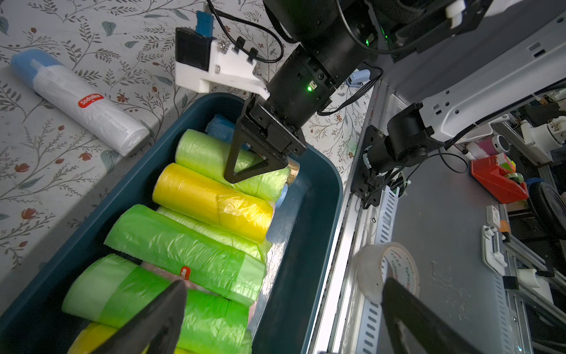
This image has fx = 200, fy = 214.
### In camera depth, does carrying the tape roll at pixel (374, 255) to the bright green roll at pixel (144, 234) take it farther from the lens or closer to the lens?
Closer.

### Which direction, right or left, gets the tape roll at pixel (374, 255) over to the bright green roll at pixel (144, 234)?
Left.

